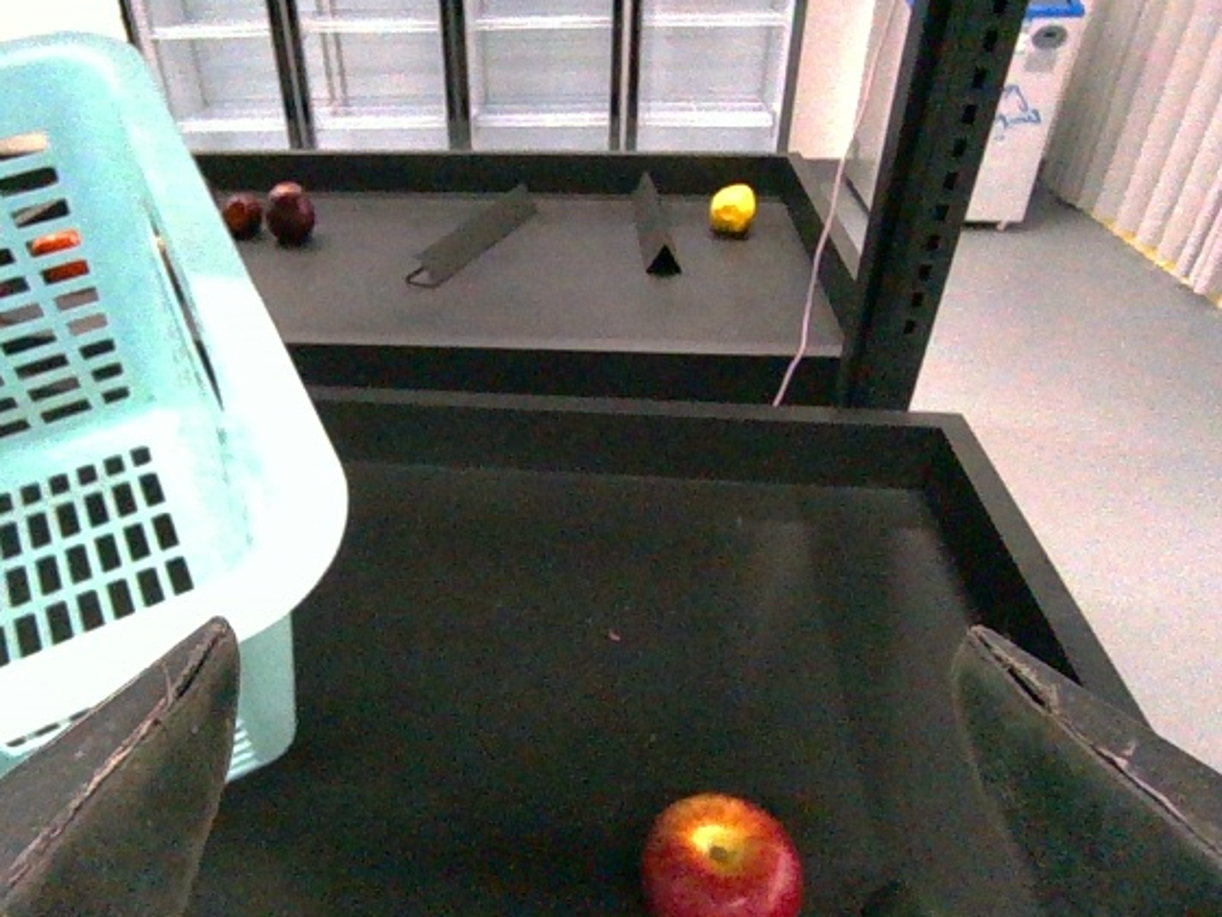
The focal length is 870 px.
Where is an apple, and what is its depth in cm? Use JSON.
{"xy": [721, 878], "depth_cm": 42.8}
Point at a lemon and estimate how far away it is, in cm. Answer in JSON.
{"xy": [732, 208], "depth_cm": 129.0}
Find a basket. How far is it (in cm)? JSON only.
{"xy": [46, 363], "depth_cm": 42.0}
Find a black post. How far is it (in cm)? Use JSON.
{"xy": [939, 145], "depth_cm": 64.9}
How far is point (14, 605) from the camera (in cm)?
39.9
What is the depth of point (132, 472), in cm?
42.9
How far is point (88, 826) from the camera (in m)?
0.070
